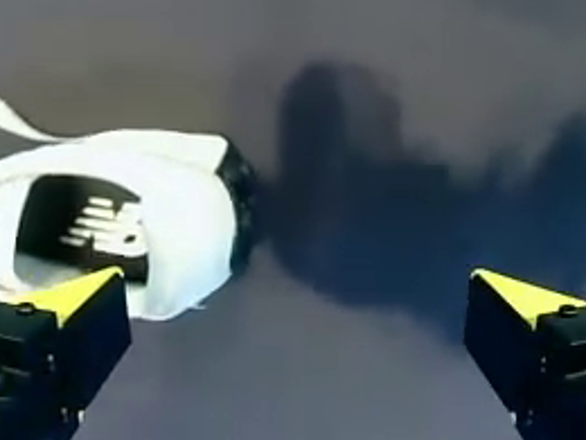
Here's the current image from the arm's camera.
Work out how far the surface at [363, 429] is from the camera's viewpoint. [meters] About 0.321m
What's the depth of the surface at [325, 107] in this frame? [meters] About 0.267m
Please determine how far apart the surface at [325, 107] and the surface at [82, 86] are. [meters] About 0.149m
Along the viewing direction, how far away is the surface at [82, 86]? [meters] About 0.261m
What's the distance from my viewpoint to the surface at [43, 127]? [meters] About 0.266m
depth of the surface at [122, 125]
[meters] About 0.267m
